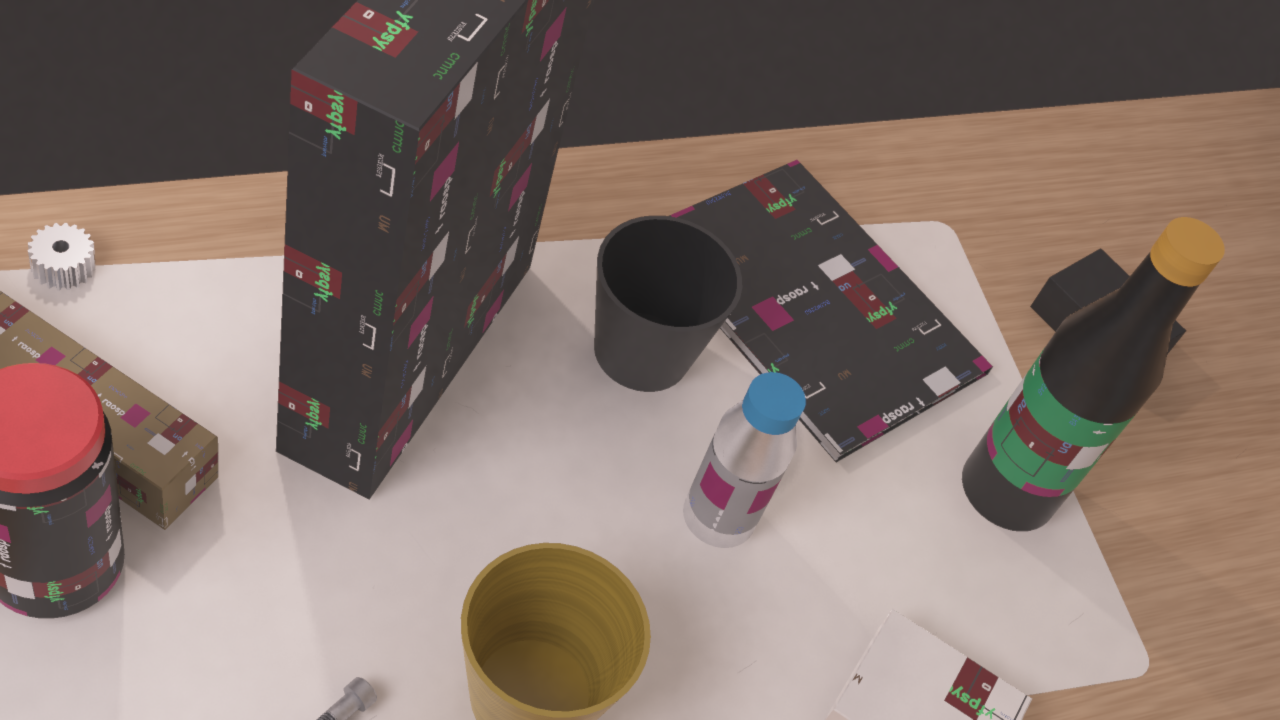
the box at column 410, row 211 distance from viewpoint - 66 centimetres
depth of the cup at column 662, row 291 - 94 centimetres
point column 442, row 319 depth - 80 centimetres
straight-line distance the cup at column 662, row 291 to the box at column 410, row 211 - 30 centimetres
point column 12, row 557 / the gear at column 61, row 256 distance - 22 centimetres
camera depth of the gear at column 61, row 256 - 87 centimetres
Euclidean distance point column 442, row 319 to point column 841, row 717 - 29 centimetres
